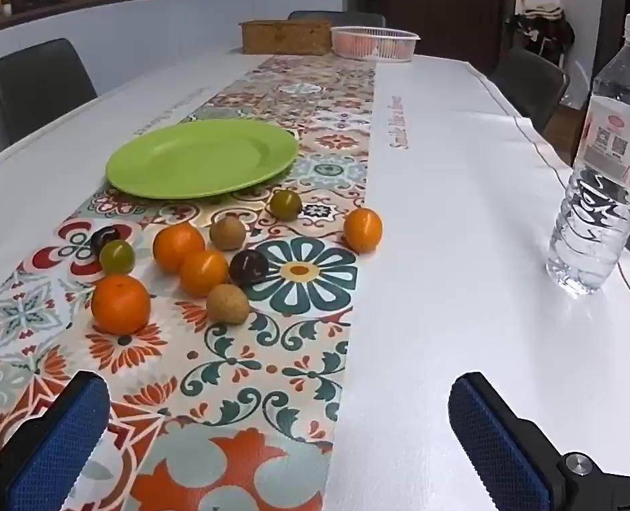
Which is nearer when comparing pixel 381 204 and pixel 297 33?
pixel 381 204

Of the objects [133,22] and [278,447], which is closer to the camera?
[278,447]

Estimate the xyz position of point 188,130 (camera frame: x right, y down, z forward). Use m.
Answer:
(-0.167, -0.168, 0.518)

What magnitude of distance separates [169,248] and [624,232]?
1.133ft

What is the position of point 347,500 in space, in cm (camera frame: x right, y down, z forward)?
(1.8, 11.7, 17.4)

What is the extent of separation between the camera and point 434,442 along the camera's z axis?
0.658 ft

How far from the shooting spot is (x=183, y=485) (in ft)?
0.573

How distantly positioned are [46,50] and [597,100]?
1.416 m

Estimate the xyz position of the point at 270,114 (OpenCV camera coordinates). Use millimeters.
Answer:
(-66, -220, 619)

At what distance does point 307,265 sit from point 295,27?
0.998 meters

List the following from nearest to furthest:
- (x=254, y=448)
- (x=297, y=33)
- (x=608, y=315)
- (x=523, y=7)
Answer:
(x=254, y=448)
(x=608, y=315)
(x=297, y=33)
(x=523, y=7)

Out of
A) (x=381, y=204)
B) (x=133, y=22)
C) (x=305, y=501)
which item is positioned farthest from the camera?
(x=133, y=22)

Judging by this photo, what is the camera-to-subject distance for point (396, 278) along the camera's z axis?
310mm

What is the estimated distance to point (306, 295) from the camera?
29.2cm

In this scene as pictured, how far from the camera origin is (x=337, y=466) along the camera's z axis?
190 millimetres

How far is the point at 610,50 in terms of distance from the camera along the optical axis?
137.4 centimetres

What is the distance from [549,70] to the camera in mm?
673

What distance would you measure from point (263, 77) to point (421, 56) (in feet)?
1.987

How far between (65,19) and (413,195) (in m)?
1.435

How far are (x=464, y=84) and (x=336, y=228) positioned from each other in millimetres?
731

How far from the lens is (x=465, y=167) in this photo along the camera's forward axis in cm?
48.5

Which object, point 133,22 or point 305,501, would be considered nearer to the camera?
point 305,501

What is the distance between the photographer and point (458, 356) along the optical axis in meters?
0.250
